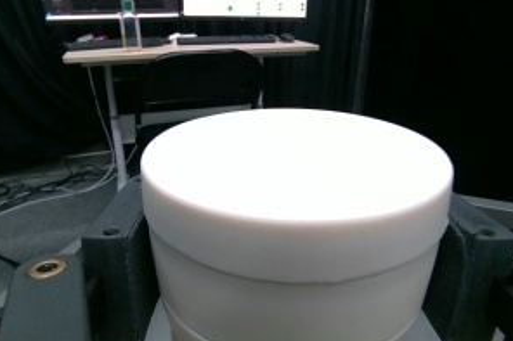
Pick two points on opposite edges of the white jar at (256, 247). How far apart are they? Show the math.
Actual size ≈ 5.1 cm
Opposite edges: (153, 247), (437, 247)
Size in pixels = 437 - 153 = 284 px
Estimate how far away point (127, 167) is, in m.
1.938
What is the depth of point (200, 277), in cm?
6.2
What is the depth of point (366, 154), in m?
0.075
